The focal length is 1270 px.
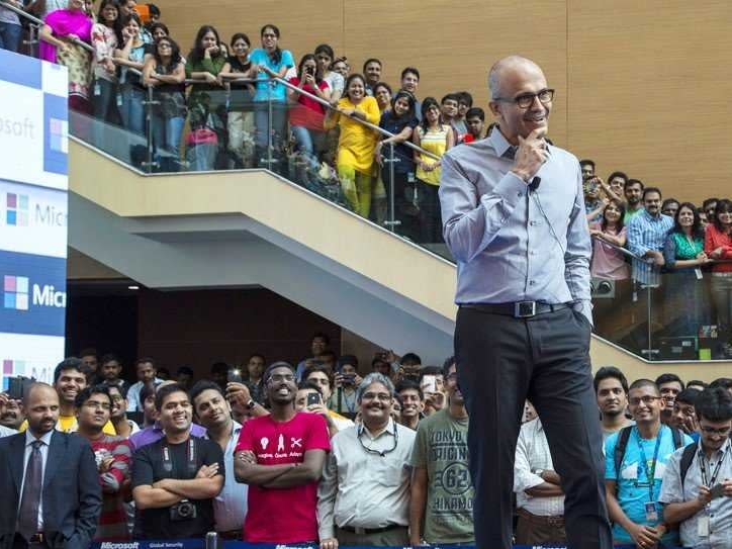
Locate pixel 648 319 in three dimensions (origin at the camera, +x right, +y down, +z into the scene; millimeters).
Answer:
(2405, 387, 10845)

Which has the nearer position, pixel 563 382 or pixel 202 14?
pixel 563 382

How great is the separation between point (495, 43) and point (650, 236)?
4458 millimetres

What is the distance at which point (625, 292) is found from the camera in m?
10.7

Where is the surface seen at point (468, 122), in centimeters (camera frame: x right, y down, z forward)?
(95, -140, 1178)

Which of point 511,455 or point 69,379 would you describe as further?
point 69,379

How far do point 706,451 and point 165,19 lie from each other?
435 inches

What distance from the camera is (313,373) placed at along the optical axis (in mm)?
7961

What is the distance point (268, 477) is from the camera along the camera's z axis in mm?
6277

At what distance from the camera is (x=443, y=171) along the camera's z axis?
338 cm

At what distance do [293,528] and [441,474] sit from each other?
0.78m

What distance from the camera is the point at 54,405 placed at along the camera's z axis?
6.29m

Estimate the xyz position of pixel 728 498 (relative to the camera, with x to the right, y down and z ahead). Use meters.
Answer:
(1.66, 1.03, 5.85)

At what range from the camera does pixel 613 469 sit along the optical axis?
6.20 meters

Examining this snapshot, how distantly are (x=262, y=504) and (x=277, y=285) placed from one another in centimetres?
634

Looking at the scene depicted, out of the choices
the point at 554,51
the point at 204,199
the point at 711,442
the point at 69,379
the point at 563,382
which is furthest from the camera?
the point at 554,51

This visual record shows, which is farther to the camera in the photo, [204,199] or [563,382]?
[204,199]

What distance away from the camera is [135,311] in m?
17.6

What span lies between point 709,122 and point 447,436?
8.82 meters

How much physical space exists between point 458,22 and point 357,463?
9.33 meters

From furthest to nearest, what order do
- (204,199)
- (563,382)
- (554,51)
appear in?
(554,51), (204,199), (563,382)

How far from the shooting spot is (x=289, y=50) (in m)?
15.2

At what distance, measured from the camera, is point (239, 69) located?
1170 centimetres
